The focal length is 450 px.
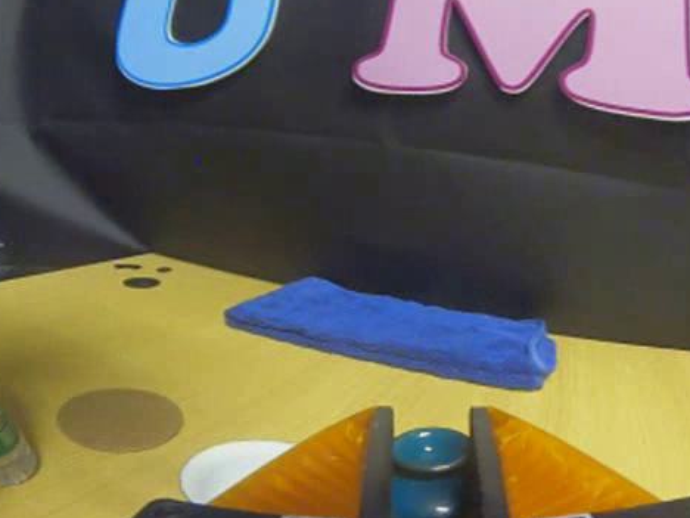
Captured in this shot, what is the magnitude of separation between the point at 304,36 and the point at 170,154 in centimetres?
28.5

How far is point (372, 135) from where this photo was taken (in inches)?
18.57

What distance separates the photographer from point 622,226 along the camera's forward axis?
39.5cm

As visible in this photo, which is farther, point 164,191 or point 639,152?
point 164,191

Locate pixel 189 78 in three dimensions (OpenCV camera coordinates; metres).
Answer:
(-0.225, -0.274, 0.531)

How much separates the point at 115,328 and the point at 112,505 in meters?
0.293

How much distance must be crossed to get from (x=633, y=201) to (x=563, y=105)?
0.435ft

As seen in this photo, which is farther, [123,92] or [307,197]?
[123,92]

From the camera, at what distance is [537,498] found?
7.8cm

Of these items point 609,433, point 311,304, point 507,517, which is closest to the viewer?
point 507,517

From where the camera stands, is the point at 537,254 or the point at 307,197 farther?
the point at 307,197

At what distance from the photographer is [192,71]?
0.526 m

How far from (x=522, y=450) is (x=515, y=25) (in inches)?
16.87

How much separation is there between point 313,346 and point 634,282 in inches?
13.94

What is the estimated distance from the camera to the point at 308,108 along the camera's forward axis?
1.599 feet

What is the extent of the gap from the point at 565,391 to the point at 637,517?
0.348 m

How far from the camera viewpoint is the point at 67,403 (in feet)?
0.945

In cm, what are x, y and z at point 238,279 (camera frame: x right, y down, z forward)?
(-15.7, 3.3, 63.7)

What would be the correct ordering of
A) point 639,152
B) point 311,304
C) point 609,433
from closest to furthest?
point 609,433
point 639,152
point 311,304

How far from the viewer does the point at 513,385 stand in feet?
1.204

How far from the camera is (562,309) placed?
462 millimetres

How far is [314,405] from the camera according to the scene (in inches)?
13.57

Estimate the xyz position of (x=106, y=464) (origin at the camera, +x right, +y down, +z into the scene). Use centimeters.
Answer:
(-17.0, 15.0, 23.0)
